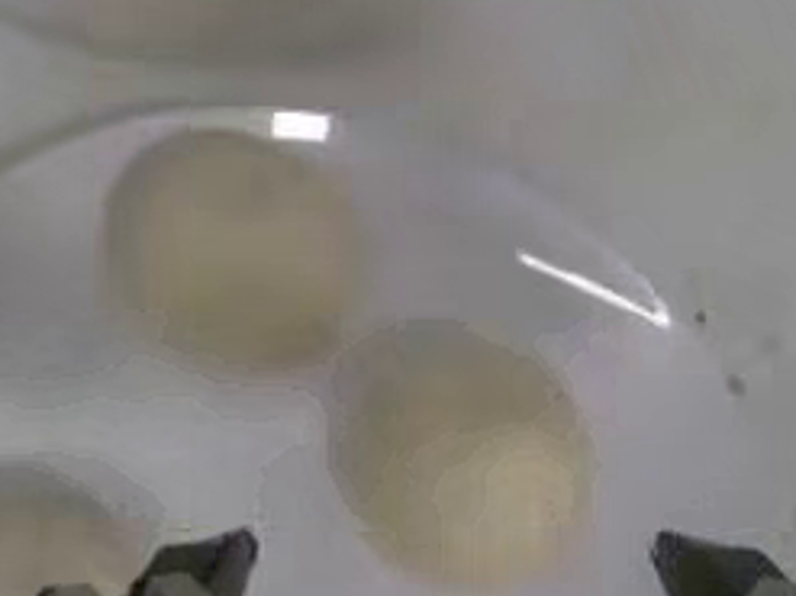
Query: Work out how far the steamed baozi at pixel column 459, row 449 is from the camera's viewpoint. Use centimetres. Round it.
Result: It's about 36cm away.
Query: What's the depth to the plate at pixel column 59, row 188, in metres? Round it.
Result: It's roughly 0.33m from the lens.
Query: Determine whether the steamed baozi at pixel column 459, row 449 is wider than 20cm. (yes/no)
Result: no
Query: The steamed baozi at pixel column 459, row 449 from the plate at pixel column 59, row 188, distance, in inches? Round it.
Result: Somewhere around 6in.
